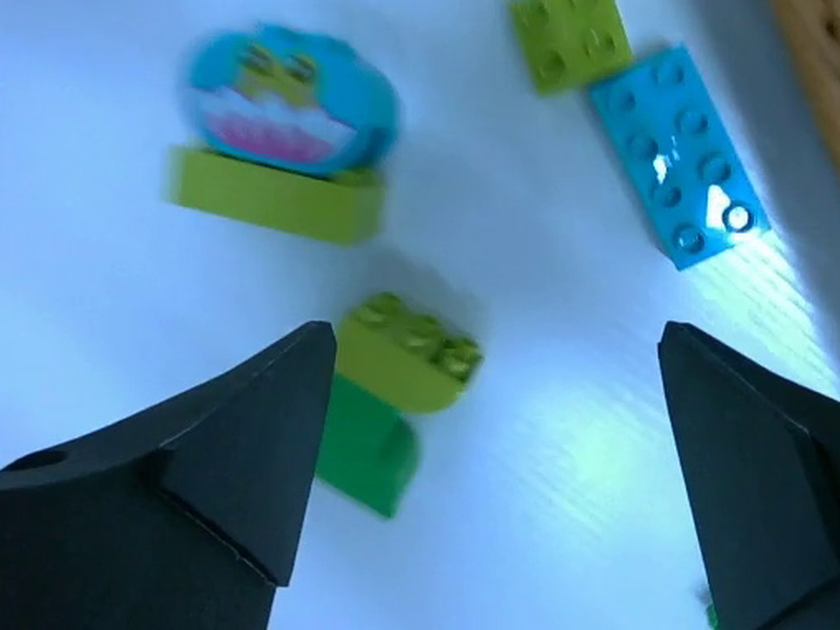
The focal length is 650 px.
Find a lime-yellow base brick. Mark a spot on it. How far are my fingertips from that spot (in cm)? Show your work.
Where the fingertips would meet: pixel (495, 335), depth: about 14.9 cm
Lime-yellow base brick: pixel (336, 209), depth: about 20.4 cm
Forward = object depth - fingertip depth = 20.4 - 14.9 = 5.5 cm
Right of the fingertips: about -5.1 cm
Down from the fingertips: about -3.2 cm
Straight-line distance = sqrt(forward^2 + right^2 + down^2) = sqrt(5.5^2 + (-5.1)^2 + (-3.2)^2) = 8.2 cm
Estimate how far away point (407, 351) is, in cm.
20.8
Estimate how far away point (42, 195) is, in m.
0.251
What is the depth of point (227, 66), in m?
0.201
